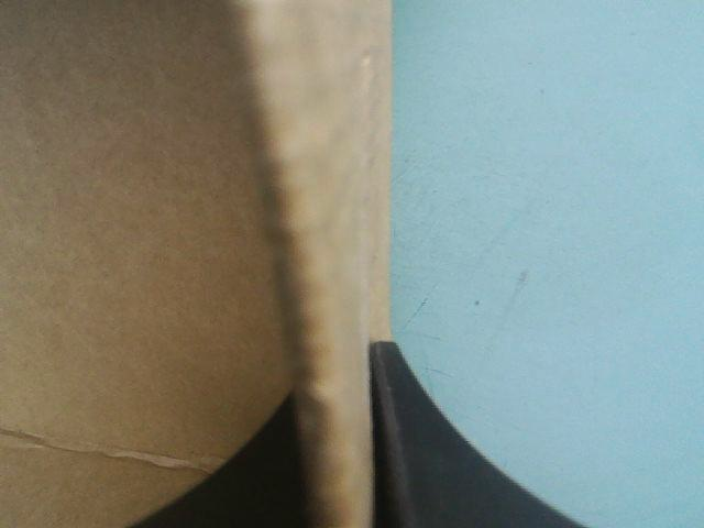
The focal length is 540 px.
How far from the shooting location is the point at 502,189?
0.40 meters

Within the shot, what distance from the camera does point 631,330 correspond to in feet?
1.22

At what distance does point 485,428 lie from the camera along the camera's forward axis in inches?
14.16

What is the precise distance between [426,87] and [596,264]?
180 millimetres

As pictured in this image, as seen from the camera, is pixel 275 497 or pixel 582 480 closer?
pixel 275 497

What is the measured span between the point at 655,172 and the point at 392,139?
19.2 centimetres

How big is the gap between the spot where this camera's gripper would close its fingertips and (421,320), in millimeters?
262

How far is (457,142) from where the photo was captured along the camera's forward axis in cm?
40.8

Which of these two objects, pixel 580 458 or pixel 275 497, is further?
pixel 580 458

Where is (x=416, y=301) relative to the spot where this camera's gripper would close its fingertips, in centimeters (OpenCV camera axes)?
(4.5, 1.3, 26.0)

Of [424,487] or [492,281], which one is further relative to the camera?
[492,281]

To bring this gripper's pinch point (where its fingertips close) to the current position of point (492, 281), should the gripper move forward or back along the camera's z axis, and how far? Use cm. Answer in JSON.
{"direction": "forward", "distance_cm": 26.1}

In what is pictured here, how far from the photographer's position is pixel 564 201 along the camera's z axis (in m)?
0.40

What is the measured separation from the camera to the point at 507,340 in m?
0.37

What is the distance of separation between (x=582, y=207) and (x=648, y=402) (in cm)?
13.7

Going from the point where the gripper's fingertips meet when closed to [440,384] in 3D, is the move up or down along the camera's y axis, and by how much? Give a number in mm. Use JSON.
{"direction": "down", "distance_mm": 66}

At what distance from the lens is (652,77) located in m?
0.41

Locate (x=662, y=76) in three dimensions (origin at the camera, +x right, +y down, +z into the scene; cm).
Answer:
(23.6, -12.3, 41.5)

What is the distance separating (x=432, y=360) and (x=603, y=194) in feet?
0.57

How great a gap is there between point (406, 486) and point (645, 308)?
363 mm

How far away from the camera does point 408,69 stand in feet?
1.39

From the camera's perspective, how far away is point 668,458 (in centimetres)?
35.2

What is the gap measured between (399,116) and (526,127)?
0.311ft

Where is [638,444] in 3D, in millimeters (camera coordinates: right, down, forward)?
(186, 134, 354)

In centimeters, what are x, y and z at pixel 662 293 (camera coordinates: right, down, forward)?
(21.4, 3.8, 37.7)
